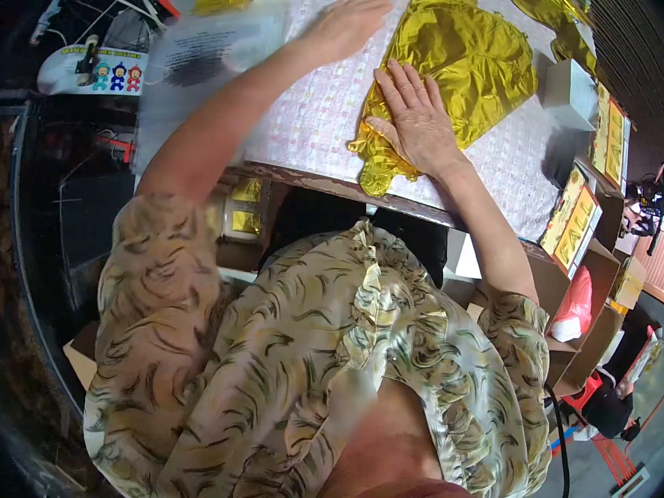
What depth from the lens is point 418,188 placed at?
0.35 metres

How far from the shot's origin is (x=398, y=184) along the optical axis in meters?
0.34

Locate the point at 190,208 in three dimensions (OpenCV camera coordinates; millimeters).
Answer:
(-124, -35, 199)

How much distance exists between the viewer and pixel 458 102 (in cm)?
31.2

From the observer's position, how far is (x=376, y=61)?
0.978 ft

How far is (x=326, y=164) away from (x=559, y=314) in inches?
40.94

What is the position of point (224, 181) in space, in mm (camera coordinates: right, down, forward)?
(-152, -94, 329)

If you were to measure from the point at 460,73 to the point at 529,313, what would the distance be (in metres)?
0.37

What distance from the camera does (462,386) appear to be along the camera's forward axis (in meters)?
0.17

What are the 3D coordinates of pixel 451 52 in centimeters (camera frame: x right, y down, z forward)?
(18.8, -31.8, 28.7)

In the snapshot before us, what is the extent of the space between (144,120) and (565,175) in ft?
2.45

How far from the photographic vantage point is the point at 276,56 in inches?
8.94

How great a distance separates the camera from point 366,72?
0.30m

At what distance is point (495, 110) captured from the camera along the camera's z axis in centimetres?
30.8

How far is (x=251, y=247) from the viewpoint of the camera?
3.580 ft
